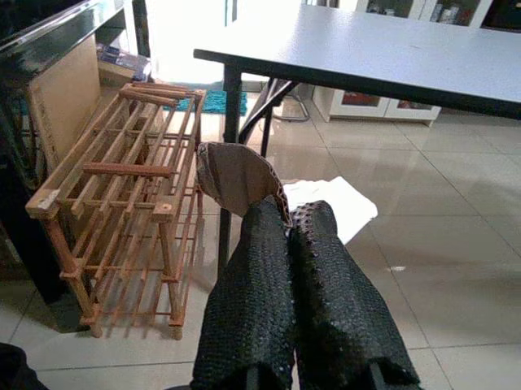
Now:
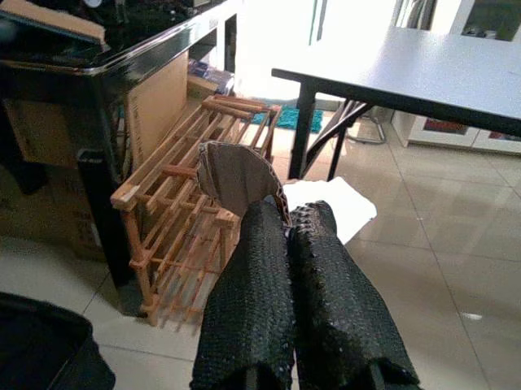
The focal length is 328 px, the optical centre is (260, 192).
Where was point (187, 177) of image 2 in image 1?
[114, 174]
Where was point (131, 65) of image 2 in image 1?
[26, 52]
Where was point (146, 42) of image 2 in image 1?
[41, 25]
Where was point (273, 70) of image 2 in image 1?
[196, 51]
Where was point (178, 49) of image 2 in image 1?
[82, 32]
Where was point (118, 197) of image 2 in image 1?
[35, 204]
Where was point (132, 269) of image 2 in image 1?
[64, 282]
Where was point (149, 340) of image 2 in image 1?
[95, 353]
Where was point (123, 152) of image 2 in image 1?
[33, 153]
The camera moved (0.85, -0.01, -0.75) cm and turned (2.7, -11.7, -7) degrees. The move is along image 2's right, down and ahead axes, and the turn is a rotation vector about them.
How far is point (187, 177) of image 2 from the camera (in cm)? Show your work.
Same point in image 1: (114, 174)
Lens distortion: small
Corrected for the turn = (114, 174) rotated by (-2.7, 11.7, 7) degrees = (191, 178)
Parallax in x = 191 − 187 = 4 px, too small to triangulate
Estimated depth ≈ 66.4 cm
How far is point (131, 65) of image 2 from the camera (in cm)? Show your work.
Same point in image 1: (26, 52)
Lens distortion: small
Corrected for the turn = (26, 52) rotated by (-2.7, 11.7, 7) degrees = (133, 63)
Parallax in x = 133 − 131 = 2 px, too small to triangulate
Estimated depth ≈ 63.0 cm
